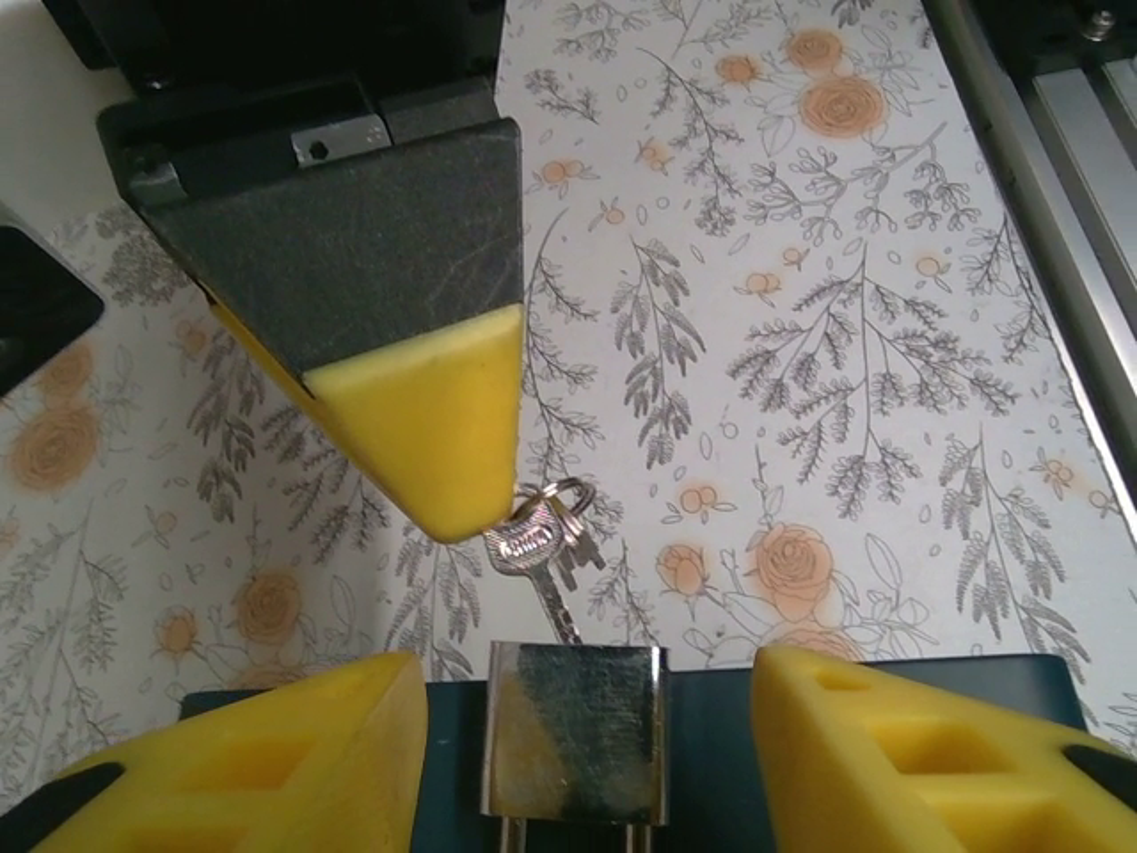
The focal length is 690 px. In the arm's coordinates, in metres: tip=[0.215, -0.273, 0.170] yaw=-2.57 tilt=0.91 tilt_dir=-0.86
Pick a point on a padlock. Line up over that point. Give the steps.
Padlock: pixel (572, 729)
Spot straight below the gripper: (599, 687)
Error right in the image: about -0.005 m
Error up in the image: about -0.005 m
Image right, in the arm's axes = (cos(yaw), sin(yaw)) = (cos(-2.57), sin(-2.57)) = (-0.841, -0.541)
Image up, in the arm's axes = (-sin(yaw), cos(yaw)) = (0.541, -0.841)
Move = error right * image right + error up * image up = -0.005 * (-0.841, -0.541) + (-0.005) * (0.541, -0.841) = (0.001, 0.007) m
Target = tip + move = (0.215, -0.273) + (0.001, 0.007) = (0.216, -0.266) m
Distance to move = sqrt(0.001^2 + 0.007^2) = 0.007 m
Already lined up (within 0.02 m)? 0.007 < 0.02, so yes
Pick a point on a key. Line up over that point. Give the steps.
Key: pixel (535, 557)
Spot straight below the gripper: (599, 687)
Error right in the image: about -0.013 m
Error up in the image: about 0.024 m
Image right, in the arm's axes = (cos(yaw), sin(yaw)) = (cos(-2.57), sin(-2.57)) = (-0.841, -0.541)
Image up, in the arm's axes = (-sin(yaw), cos(yaw)) = (0.541, -0.841)
Move = error right * image right + error up * image up = -0.013 * (-0.841, -0.541) + 0.024 * (0.541, -0.841) = (0.024, -0.013) m
Target = tip + move = (0.215, -0.273) + (0.024, -0.013) = (0.239, -0.286) m
Distance to move = sqrt(0.024^2 + (-0.013)^2) = 0.027 m
Already lined up (within 0.02 m)? 0.027 >= 0.02, so no
